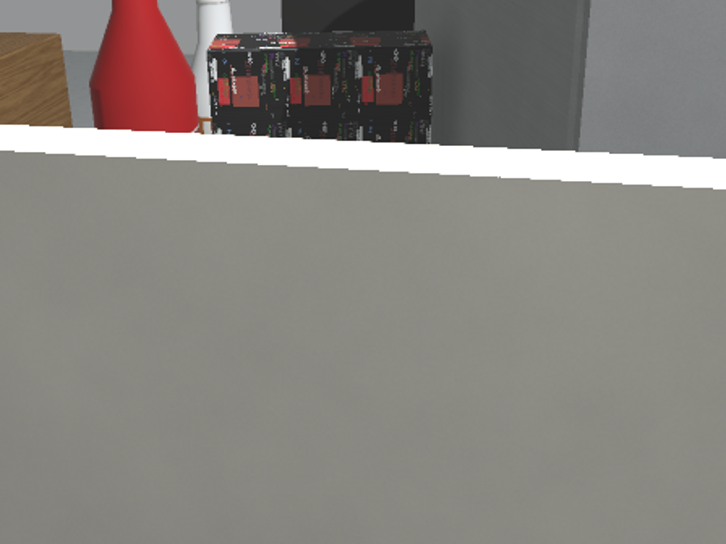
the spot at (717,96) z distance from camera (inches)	18.8
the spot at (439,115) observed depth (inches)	30.2
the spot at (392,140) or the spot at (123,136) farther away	spot at (392,140)
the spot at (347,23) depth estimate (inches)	49.0
